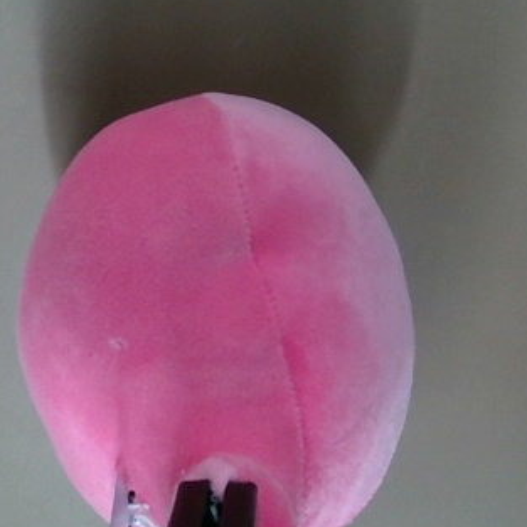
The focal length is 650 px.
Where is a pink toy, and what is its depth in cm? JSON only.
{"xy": [216, 325], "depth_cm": 16.4}
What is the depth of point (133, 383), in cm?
16.0
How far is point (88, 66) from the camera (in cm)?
27.7
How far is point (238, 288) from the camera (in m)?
0.17
